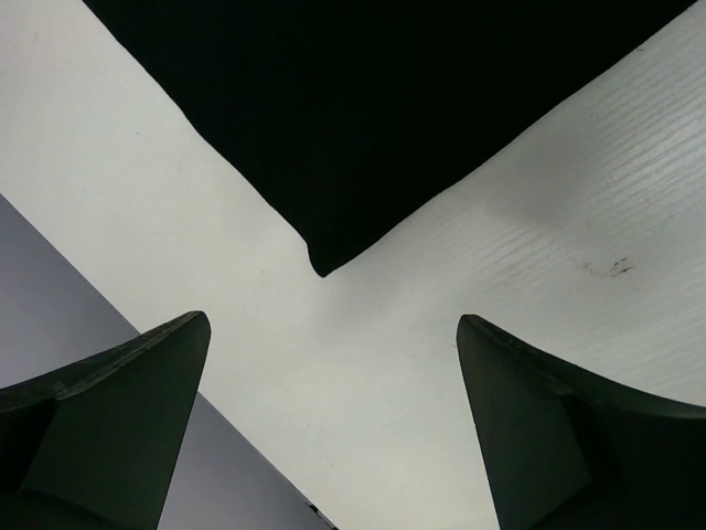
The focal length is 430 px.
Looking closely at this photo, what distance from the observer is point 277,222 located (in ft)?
0.751

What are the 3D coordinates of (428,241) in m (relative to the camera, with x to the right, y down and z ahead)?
(0.037, -0.014, 0.200)

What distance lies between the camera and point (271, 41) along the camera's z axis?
0.182 meters

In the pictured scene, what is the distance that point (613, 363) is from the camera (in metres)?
0.192

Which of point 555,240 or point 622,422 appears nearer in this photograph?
point 622,422

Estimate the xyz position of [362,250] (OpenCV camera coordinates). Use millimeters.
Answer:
(7, -11, 215)

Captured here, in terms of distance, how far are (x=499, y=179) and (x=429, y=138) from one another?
0.108ft

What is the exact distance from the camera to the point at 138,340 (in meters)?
0.112

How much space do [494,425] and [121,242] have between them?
0.265 m

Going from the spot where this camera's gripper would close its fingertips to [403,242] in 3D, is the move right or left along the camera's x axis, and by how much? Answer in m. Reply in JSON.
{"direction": "right", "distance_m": 0.031}

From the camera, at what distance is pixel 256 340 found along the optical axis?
0.918 feet

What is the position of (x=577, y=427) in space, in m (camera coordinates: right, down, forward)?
(0.038, 0.026, 0.072)

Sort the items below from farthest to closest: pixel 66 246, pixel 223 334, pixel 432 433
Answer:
pixel 66 246 > pixel 223 334 > pixel 432 433

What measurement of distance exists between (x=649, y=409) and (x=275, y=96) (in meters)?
0.181

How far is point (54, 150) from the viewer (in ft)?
0.891

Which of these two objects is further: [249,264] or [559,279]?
[249,264]

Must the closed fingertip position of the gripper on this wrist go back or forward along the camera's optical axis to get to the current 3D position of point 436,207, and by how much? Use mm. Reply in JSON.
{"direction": "forward", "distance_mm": 41}

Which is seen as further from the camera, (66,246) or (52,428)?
(66,246)

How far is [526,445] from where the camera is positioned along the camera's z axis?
0.092m

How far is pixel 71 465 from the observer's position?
7.7 centimetres

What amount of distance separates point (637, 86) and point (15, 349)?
0.406 meters

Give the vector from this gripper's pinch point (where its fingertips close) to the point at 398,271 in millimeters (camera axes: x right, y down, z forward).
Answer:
(30, -18, 65)

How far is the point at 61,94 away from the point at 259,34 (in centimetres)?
14.4

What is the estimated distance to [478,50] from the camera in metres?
0.154

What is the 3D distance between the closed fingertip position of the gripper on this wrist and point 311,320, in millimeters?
105

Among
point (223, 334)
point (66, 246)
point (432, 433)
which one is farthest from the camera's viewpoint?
point (66, 246)

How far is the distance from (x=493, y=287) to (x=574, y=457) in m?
0.130
